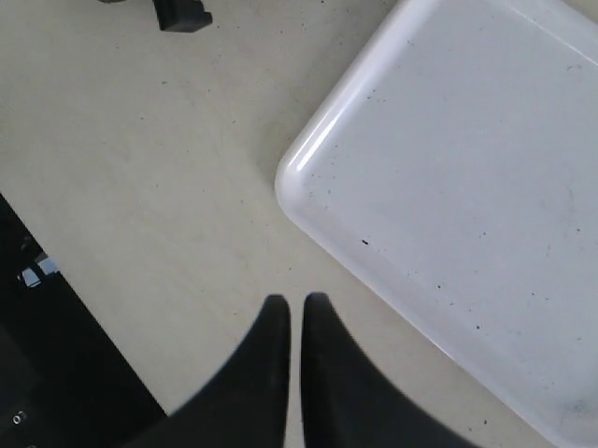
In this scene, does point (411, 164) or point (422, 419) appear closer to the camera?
point (422, 419)

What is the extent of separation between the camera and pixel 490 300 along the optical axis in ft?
0.94

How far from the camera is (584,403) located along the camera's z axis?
0.28m

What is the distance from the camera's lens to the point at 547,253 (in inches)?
10.85

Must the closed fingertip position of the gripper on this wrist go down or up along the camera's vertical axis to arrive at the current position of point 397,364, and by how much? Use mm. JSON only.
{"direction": "down", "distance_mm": 75}

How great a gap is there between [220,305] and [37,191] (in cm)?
18.5

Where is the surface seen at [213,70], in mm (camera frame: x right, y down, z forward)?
(-60, -96, 332)

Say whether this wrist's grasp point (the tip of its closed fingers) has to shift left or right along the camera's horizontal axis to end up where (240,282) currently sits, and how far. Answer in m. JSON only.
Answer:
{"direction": "left", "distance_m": 0.041}

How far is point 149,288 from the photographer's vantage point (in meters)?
0.36

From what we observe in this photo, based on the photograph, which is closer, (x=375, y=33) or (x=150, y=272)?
(x=375, y=33)

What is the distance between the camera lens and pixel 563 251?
0.27 meters

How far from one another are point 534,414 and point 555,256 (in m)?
0.10

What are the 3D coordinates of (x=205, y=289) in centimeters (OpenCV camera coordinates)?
(-6.9, 6.5, 34.6)

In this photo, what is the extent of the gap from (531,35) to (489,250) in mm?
129

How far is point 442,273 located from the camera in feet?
0.96

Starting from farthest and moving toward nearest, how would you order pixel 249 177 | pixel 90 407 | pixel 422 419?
pixel 90 407
pixel 249 177
pixel 422 419

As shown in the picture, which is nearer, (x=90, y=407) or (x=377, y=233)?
(x=377, y=233)

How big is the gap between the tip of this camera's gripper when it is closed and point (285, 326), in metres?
0.02

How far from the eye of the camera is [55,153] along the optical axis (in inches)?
14.83

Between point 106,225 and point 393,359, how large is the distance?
241mm

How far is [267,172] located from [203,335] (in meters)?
0.13

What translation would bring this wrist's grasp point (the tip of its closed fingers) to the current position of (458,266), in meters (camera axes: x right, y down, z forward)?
(0.102, 0.008, 0.170)

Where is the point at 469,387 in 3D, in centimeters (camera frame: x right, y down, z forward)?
(10.9, 11.7, 29.4)

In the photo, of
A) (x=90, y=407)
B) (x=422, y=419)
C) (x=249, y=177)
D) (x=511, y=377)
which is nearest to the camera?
(x=422, y=419)

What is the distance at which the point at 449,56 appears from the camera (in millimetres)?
285

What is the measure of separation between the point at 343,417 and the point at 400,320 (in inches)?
9.84

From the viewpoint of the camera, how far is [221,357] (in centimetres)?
34.5
